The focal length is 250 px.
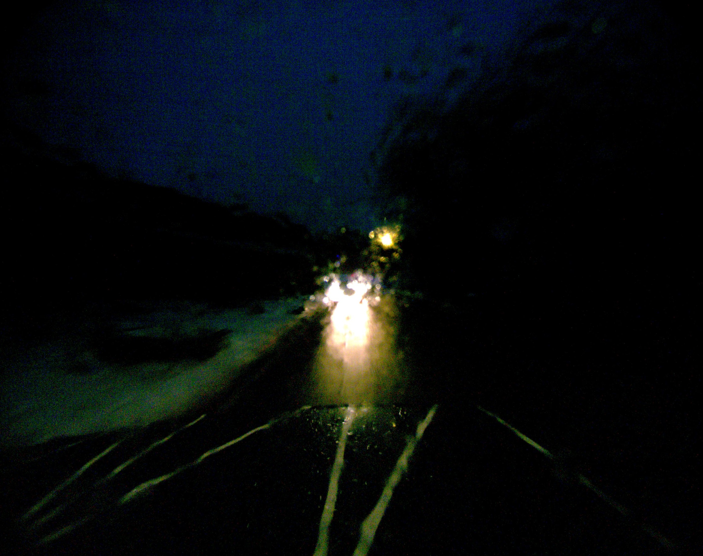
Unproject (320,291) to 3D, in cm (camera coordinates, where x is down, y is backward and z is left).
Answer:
(126, -2975, 395)

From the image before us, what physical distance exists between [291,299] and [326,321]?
12.1 metres

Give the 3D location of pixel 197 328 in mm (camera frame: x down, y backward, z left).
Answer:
(1528, -7981, 5030)

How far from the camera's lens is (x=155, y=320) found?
29.8ft

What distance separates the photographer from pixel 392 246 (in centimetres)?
2527

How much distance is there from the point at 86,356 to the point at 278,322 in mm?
5163

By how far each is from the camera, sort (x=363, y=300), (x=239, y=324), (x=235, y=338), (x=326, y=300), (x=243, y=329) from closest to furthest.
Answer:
(x=235, y=338), (x=243, y=329), (x=239, y=324), (x=363, y=300), (x=326, y=300)

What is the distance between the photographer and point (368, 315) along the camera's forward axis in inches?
361

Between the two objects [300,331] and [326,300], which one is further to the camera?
[326,300]

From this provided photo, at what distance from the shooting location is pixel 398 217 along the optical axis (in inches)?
499

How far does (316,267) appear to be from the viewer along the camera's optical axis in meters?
29.3

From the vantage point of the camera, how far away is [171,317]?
9.79 metres

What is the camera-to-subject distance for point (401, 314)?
372 inches

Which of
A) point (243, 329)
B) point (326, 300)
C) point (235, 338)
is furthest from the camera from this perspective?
point (326, 300)

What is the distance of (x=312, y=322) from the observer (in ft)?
31.9

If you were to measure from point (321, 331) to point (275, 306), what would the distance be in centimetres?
737

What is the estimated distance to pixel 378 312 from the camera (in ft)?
31.8

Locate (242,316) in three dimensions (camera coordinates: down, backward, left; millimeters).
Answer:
(1527, -10686, 4760)

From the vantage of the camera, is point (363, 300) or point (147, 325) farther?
point (363, 300)

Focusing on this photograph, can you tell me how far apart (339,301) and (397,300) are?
13.1ft

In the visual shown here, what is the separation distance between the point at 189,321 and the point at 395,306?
333 inches

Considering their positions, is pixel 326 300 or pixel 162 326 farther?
pixel 326 300

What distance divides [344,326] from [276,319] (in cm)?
295
